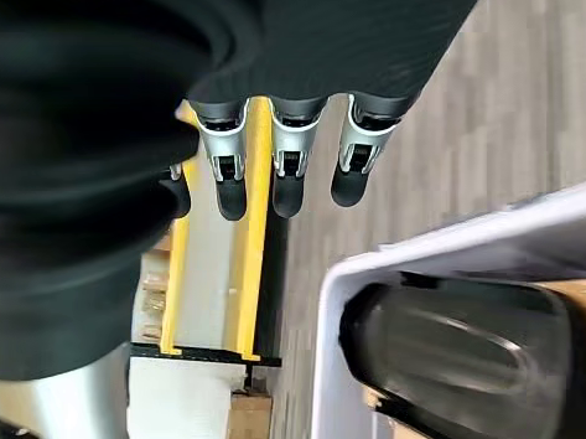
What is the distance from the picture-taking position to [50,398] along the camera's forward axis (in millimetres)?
76

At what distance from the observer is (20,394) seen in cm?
7.4

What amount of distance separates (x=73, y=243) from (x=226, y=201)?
4.72 inches

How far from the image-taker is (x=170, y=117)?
0.064 metres

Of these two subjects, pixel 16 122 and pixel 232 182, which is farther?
pixel 232 182

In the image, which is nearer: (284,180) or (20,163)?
(20,163)

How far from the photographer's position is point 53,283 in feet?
0.193

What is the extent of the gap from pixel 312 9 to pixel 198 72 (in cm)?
2.3

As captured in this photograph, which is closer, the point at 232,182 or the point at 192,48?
the point at 192,48

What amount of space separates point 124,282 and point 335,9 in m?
0.060

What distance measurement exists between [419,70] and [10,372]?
105 mm

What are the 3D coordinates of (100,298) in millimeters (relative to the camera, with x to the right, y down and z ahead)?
(-34, 14, 67)

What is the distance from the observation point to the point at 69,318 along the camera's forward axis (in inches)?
2.59

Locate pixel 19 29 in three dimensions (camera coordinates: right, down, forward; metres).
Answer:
(-0.030, -0.021, 0.044)

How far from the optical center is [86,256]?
60mm

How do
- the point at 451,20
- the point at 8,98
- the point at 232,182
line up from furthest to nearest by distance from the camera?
the point at 232,182
the point at 451,20
the point at 8,98

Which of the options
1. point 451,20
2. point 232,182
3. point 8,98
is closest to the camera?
point 8,98

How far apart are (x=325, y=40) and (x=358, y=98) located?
4.6 cm

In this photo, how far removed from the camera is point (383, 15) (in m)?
0.075

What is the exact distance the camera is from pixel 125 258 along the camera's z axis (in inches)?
2.58

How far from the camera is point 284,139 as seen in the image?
0.155 meters

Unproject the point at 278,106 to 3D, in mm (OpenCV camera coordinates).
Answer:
(-5, -38, 138)

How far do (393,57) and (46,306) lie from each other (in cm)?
8.2
